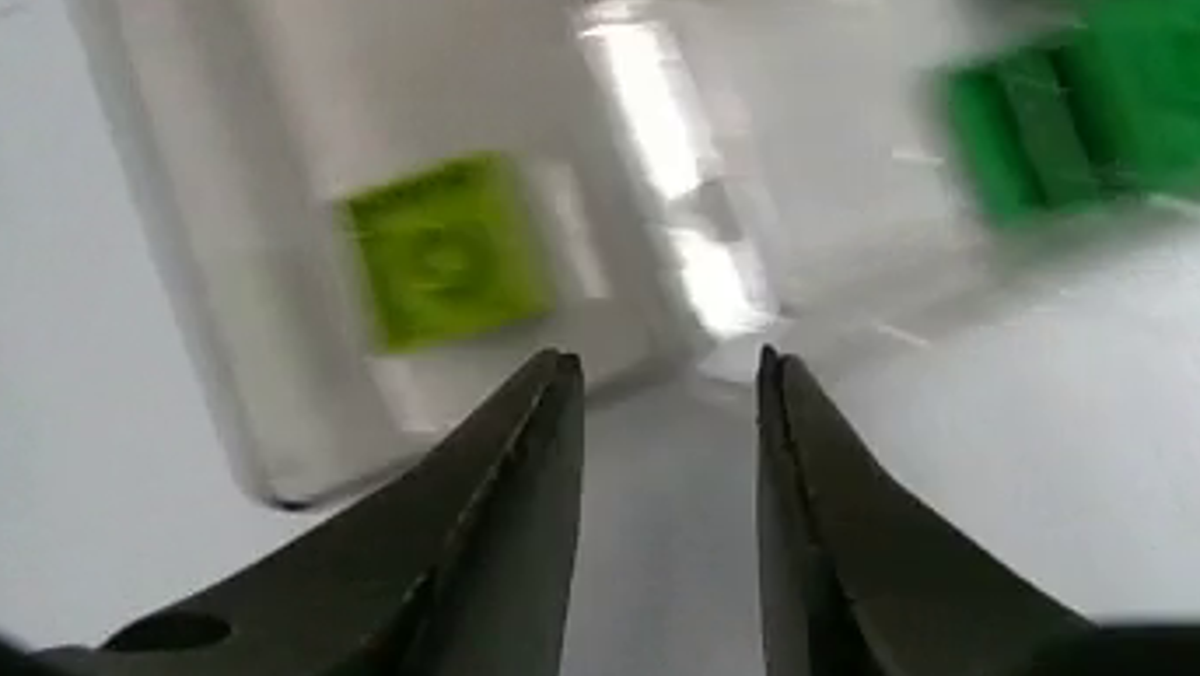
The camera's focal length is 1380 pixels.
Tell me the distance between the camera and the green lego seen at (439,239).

261 millimetres

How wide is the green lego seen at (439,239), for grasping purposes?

34 millimetres

